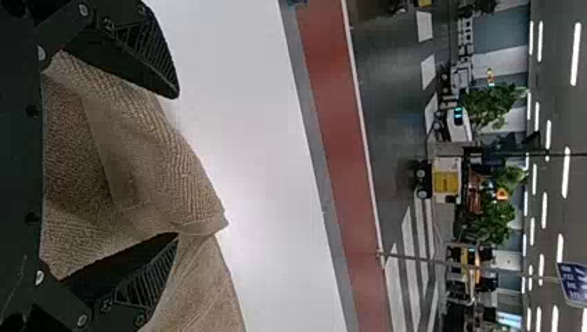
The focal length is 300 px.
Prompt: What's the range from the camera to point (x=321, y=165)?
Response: 225 cm

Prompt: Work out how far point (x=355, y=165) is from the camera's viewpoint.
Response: 288 cm

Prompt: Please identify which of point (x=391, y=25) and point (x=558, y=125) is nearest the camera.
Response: point (x=391, y=25)

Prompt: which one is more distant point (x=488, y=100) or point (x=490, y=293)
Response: point (x=490, y=293)

